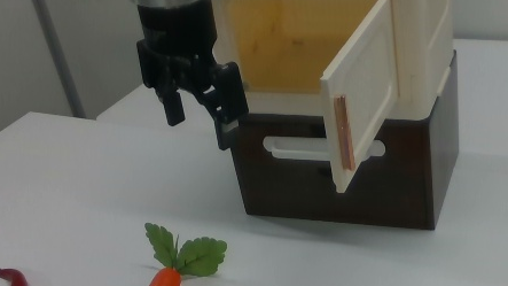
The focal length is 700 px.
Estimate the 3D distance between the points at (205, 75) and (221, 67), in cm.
2.5
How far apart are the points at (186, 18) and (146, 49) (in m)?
0.107
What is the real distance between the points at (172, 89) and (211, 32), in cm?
11.5
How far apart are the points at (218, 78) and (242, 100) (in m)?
0.040
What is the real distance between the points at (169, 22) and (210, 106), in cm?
9.9
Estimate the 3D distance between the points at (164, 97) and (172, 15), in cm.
14.1
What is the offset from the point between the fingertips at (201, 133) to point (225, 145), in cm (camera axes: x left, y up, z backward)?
-3.3, -1.5, 3.7
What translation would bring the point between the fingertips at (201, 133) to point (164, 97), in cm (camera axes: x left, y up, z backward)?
4.3, 4.3, 0.0
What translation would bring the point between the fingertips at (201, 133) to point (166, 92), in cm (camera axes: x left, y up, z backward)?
3.8, 4.7, 0.9
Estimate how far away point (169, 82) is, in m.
0.778
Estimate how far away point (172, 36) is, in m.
0.703
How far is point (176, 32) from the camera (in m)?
0.701
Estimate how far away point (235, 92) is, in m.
0.730
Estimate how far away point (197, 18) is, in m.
0.704
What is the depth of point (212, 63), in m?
0.732
